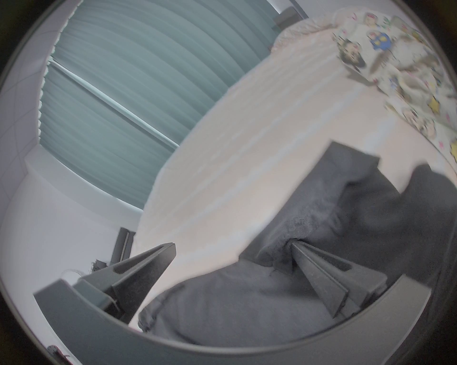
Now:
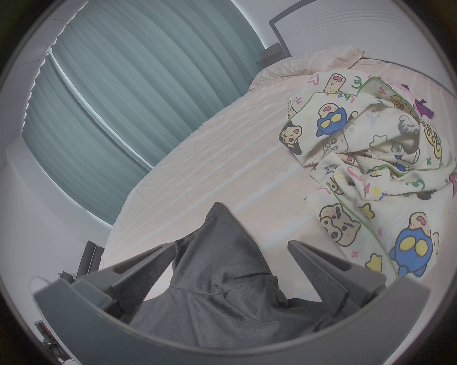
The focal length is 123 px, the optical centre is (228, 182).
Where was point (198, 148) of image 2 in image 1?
[232, 106]
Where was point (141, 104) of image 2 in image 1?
[159, 83]
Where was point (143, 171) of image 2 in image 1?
[169, 151]
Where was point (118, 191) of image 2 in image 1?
[146, 174]
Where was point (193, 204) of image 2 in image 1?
[245, 144]
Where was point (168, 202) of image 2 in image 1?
[208, 157]
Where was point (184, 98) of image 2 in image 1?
[203, 70]
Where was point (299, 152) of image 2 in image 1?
[364, 66]
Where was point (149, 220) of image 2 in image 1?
[187, 182]
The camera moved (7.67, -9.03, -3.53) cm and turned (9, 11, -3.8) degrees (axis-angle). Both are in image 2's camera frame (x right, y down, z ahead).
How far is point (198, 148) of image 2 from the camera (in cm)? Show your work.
Same point in image 1: (232, 106)
Lens distortion: too large to triangulate
Depth ~ 53.8 cm
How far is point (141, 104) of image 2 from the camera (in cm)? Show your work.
Same point in image 1: (159, 83)
Lens distortion: too large to triangulate
Depth ~ 92.3 cm
